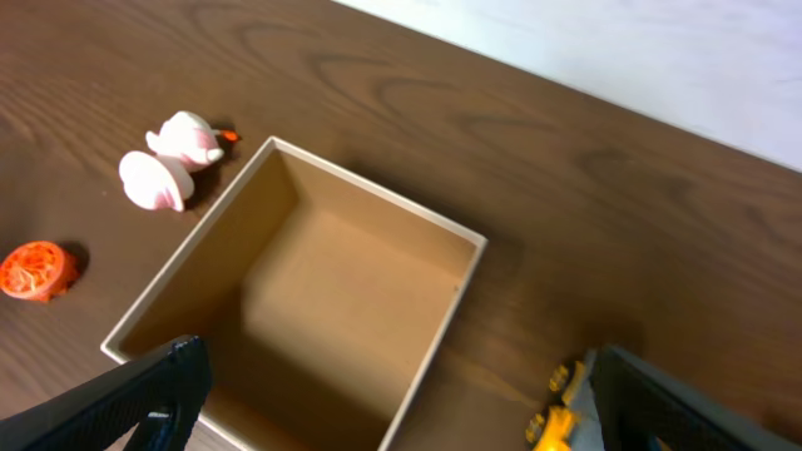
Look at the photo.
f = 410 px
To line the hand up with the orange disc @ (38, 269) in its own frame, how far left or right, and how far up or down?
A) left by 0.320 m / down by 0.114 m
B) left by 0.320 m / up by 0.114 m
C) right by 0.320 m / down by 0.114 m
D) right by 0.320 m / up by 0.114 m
A
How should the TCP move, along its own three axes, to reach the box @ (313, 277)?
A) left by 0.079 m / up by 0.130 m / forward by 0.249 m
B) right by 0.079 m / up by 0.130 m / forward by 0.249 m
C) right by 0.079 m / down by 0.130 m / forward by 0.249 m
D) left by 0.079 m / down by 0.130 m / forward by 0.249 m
D
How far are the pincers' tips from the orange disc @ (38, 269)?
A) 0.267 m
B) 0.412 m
B
